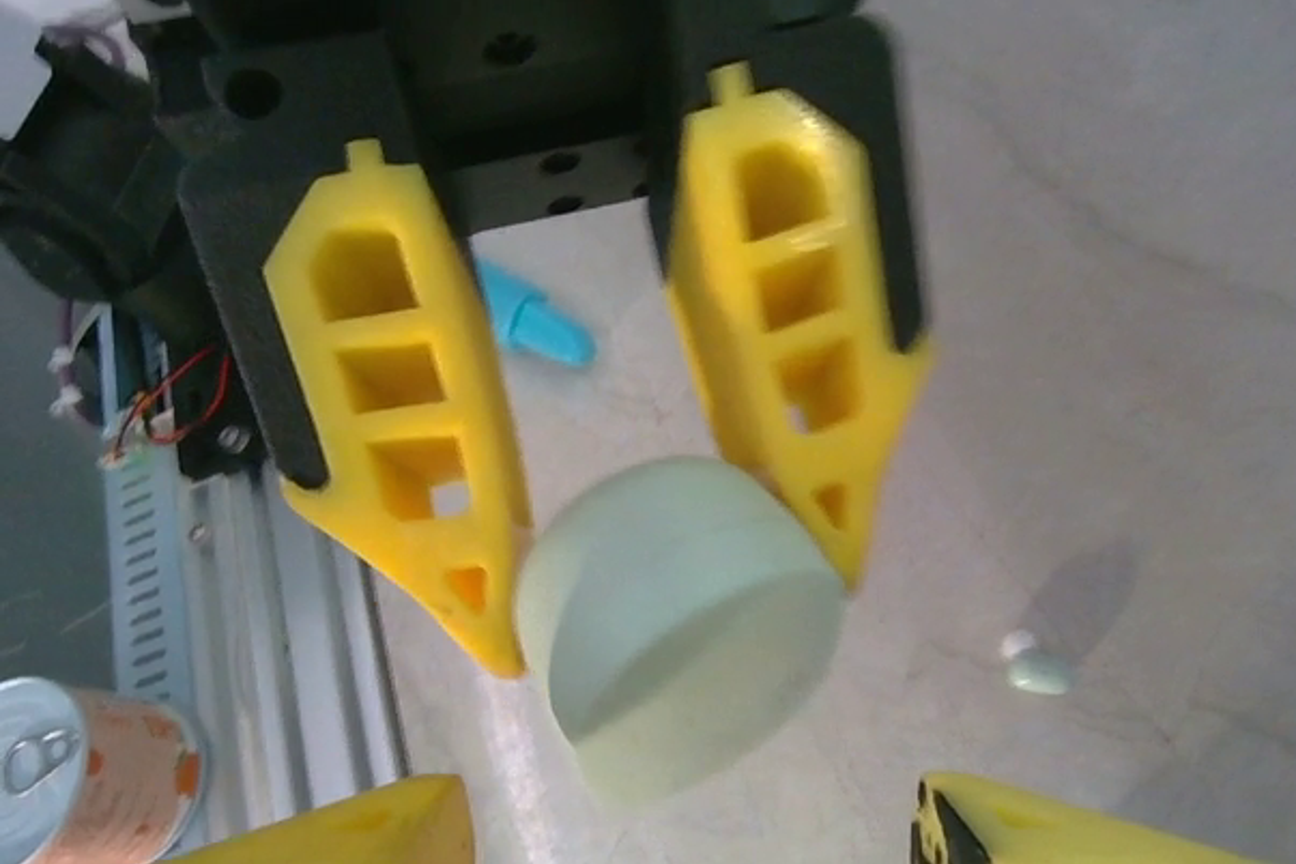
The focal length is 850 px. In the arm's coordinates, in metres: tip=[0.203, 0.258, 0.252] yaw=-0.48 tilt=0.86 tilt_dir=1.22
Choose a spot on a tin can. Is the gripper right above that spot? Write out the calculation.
Tin can: at (102, 772)
Going straight down, the gripper lands at: (793, 840)
Error right in the image ≈ -0.258 m
Error up in the image ≈ 0.026 m
Image right, in the arm's axes = (cos(yaw), sin(yaw)) = (cos(-0.48), sin(-0.48)) = (0.887, -0.462)
Image up, in the arm's axes = (-sin(yaw), cos(yaw)) = (0.462, 0.887)
Move = error right × image right + error up × image up = -0.258 × (0.887, -0.462) + 0.026 × (0.462, 0.887) = (-0.217, 0.142) m
Target = tip + move = (0.203, 0.258) + (-0.217, 0.142) = (-0.014, 0.400) m
Length of the move = √((-0.217)² + 0.142²) = 0.259 m
Lined up (within 0.02 m)? 0.259 ≥ 0.02, so no
